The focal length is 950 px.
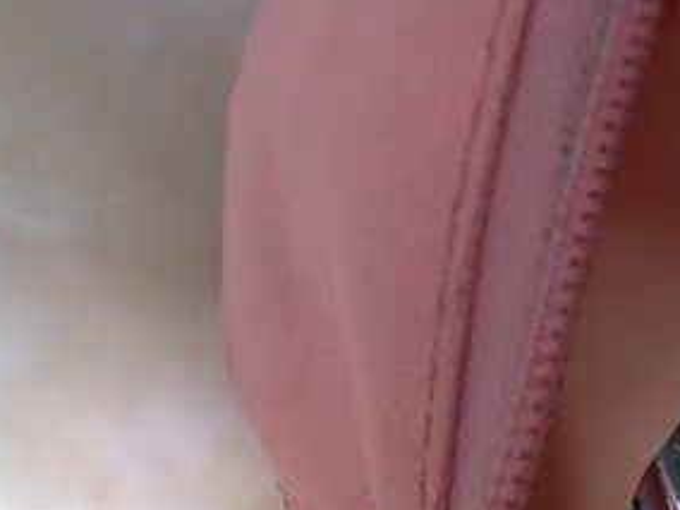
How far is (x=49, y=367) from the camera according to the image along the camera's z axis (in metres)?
0.146

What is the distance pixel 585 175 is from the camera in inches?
2.47

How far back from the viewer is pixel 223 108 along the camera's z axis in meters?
0.146

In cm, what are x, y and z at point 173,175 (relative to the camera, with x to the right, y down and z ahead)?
(-2.5, -1.2, 14.6)

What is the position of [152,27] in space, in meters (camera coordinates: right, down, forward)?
(-0.027, -0.033, 0.144)

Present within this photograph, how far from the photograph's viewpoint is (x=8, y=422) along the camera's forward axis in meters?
0.146

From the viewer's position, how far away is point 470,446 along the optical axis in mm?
68

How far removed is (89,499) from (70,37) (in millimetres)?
70

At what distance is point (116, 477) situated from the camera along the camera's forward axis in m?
0.148

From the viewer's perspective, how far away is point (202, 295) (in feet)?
0.485

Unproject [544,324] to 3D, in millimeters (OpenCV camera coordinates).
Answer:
(14, 5, 64)

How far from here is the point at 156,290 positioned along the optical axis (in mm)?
147

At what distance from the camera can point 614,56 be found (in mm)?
62
